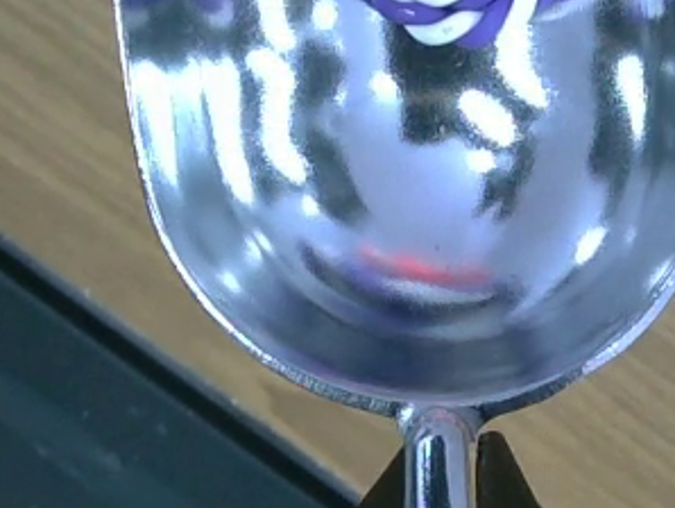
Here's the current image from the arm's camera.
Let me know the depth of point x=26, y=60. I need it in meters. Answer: The depth is 0.256 m.
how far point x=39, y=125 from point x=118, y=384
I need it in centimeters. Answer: I'd say 9.0 cm.
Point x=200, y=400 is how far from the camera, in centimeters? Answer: About 30.0 cm from the camera.
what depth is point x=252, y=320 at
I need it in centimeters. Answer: Depth: 10.6 cm.
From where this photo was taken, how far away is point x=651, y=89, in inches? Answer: About 4.1 in from the camera.
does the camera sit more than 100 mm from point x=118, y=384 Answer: Yep.
